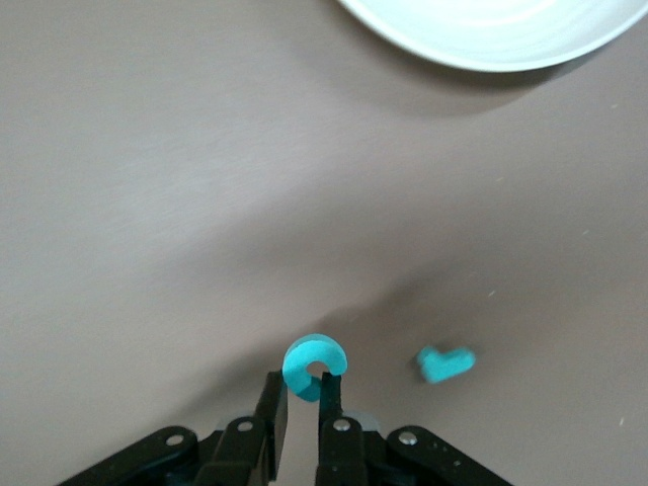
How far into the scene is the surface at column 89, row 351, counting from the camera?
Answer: 19.1 cm
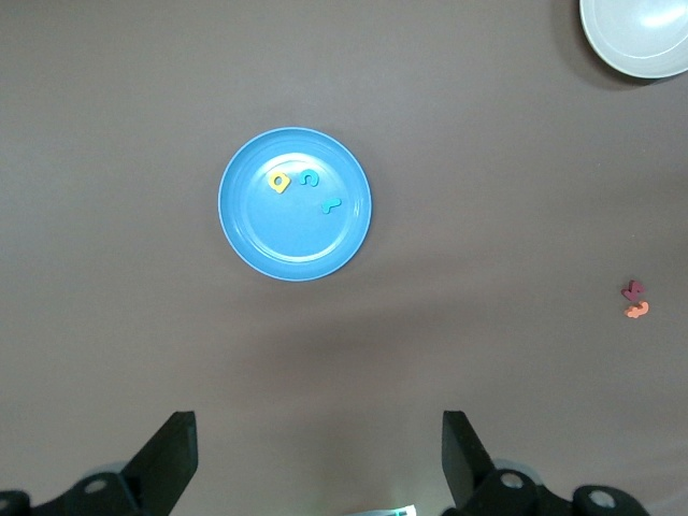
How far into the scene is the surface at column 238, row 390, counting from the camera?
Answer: 61.3 cm
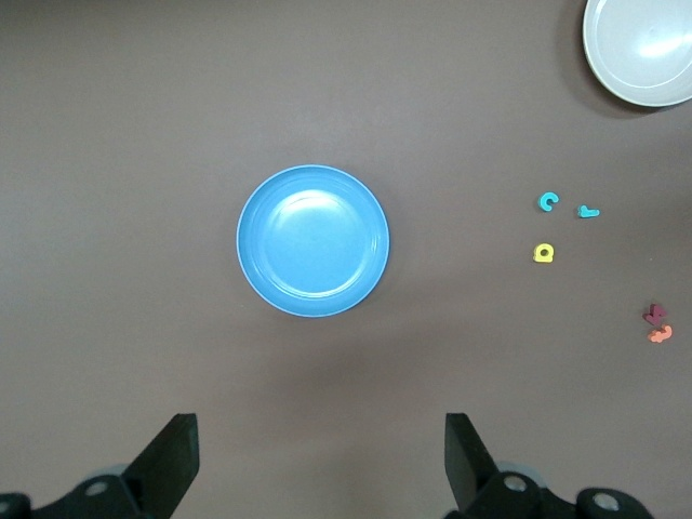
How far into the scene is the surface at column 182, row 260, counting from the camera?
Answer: 56.6 cm
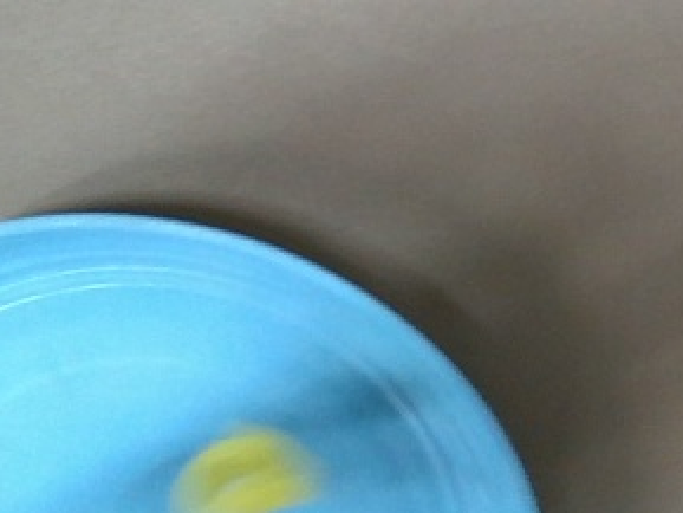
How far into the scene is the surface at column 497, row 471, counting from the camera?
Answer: 20.8 cm
